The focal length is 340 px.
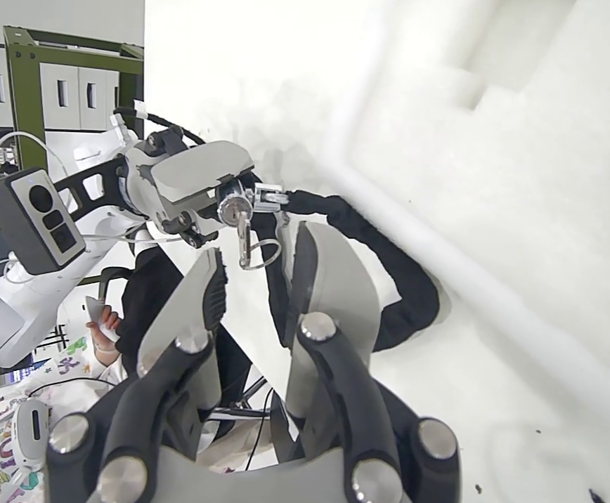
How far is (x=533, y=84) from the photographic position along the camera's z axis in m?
0.148

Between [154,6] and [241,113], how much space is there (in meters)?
0.267

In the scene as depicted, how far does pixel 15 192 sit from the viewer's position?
18.3 centimetres

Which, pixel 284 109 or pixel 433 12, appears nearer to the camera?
pixel 433 12

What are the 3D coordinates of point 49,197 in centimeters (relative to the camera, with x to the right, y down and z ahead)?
(-17.5, -3.7, 20.6)

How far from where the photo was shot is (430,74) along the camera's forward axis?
0.578 ft

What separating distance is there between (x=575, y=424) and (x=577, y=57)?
0.618ft

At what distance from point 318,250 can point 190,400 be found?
0.196ft

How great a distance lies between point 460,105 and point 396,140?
0.037m

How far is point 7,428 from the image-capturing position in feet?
2.332

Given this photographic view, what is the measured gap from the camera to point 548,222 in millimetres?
153

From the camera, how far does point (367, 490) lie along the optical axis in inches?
2.14

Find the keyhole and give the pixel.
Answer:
[230, 213]

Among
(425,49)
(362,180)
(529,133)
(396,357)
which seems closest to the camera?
(529,133)

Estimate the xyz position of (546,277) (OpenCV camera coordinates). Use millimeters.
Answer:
(108, 12, 156)

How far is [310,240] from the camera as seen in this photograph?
4.67 inches

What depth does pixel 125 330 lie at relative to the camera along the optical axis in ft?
1.837

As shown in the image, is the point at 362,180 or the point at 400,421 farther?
the point at 362,180
